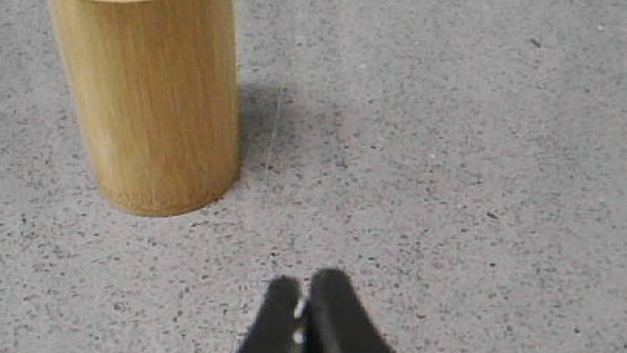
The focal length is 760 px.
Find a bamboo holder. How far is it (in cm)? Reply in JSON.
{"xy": [137, 60], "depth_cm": 32.5}
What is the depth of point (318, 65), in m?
0.50
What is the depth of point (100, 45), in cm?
32.1
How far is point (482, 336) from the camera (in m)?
0.34
